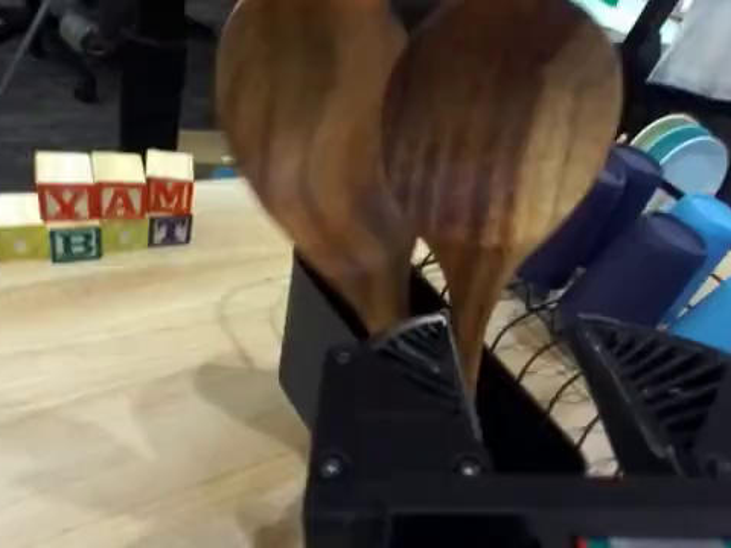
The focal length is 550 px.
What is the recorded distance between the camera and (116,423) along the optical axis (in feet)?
0.998

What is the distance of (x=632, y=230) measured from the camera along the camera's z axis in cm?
40.3

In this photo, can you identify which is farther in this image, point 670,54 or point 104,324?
point 670,54

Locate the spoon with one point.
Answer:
(491, 137)

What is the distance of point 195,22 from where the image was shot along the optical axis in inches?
115.28

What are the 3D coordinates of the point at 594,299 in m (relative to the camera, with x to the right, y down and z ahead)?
(0.178, 0.020, 0.423)

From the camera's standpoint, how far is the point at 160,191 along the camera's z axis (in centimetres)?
37.7

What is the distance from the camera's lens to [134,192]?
0.367 metres

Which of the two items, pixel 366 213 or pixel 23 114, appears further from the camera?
pixel 23 114

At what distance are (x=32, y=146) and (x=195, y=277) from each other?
177.1cm

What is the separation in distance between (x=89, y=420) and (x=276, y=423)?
10.0 cm

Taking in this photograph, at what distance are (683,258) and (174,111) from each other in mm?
1454

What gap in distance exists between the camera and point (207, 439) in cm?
31.3

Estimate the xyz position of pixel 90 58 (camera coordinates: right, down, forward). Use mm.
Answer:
(-1027, -806, 2127)

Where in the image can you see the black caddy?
(323,343)

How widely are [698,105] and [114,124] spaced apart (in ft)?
6.314

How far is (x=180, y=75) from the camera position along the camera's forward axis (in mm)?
1487

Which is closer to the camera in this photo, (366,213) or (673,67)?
(366,213)

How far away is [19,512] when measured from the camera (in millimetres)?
261
